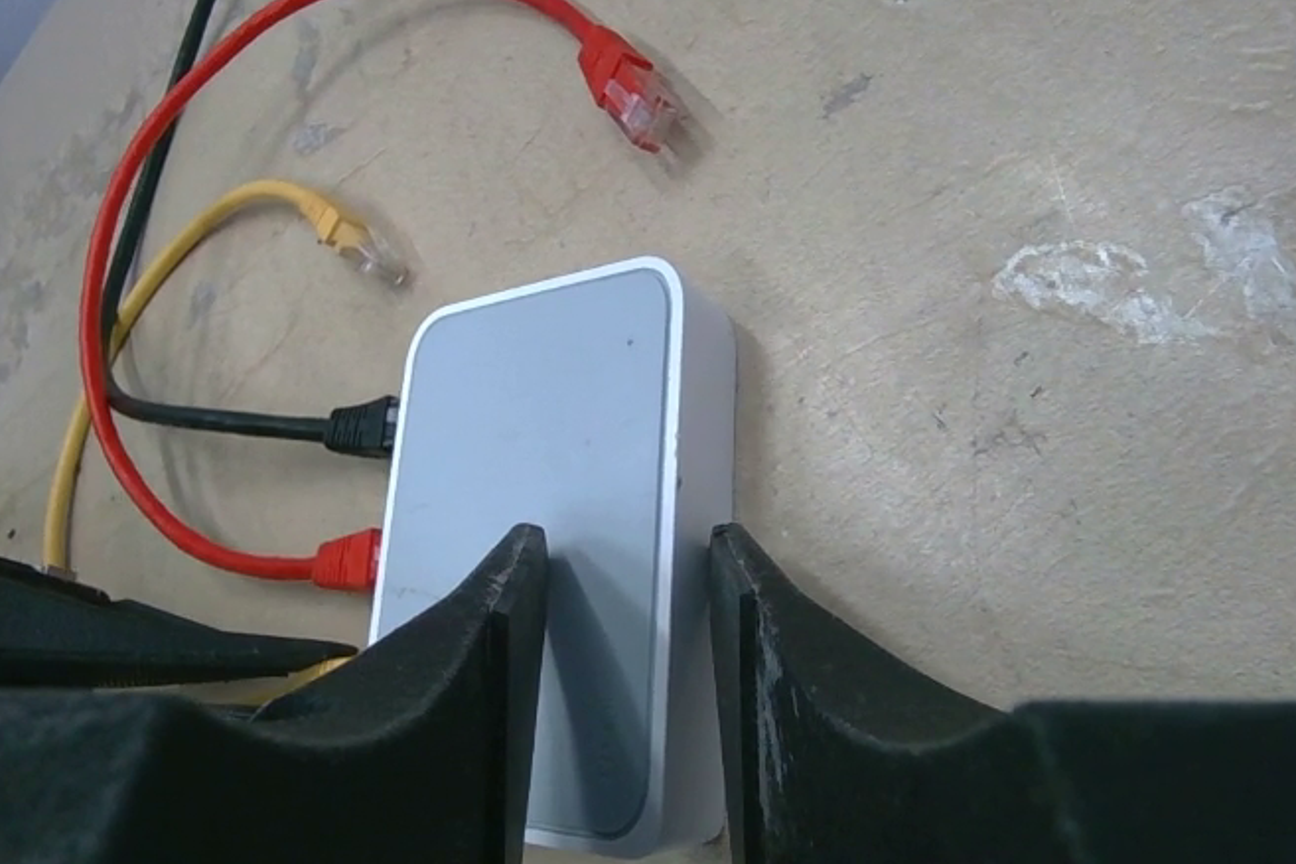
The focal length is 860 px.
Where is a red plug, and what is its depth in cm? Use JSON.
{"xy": [634, 95], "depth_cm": 18.9}
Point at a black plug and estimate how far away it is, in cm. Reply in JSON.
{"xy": [360, 429], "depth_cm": 20.3}
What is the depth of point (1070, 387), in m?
0.133
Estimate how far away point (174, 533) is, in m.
0.240
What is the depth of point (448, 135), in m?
0.241
